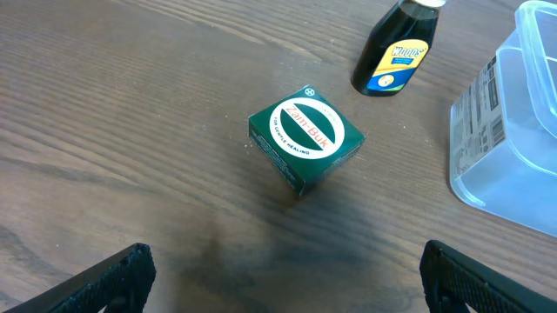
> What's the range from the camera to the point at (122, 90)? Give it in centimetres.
23.9 centimetres
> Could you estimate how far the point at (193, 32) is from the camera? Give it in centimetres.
28.7 centimetres
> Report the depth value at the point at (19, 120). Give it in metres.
0.213 metres
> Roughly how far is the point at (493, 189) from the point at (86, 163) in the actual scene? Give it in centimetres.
28.6 centimetres
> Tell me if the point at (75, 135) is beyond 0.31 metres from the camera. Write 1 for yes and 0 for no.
0
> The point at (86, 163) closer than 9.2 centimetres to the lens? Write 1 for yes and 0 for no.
0
